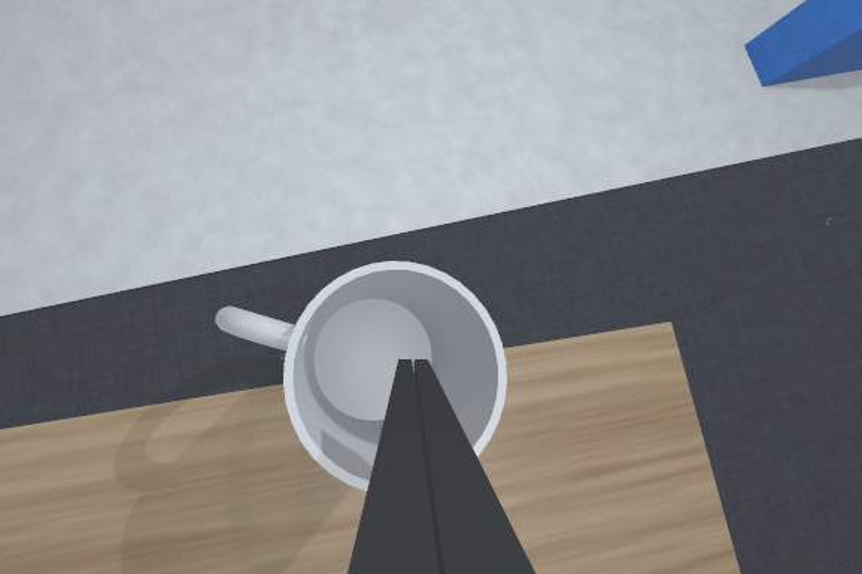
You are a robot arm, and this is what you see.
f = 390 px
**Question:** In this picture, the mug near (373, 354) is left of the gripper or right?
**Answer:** left

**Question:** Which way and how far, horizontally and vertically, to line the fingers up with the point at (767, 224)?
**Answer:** 26.1 centimetres to the right, then 1.7 centimetres up

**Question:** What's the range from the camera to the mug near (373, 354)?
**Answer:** 22.2 centimetres

